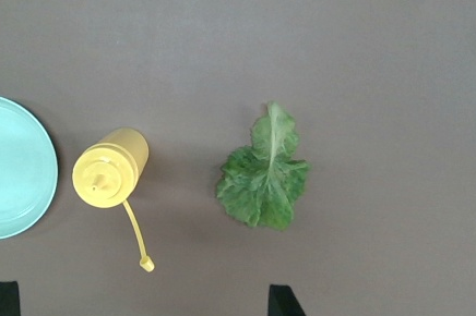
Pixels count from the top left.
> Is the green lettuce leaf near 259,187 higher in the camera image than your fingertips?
Yes.
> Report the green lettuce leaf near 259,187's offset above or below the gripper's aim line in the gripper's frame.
The gripper should go 1.9 in down.
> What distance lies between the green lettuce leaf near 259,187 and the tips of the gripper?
16.5 in, roughly.
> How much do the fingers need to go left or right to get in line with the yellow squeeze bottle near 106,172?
Just about 2.1 in left.
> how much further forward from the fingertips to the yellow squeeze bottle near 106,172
Around 9.7 in forward.
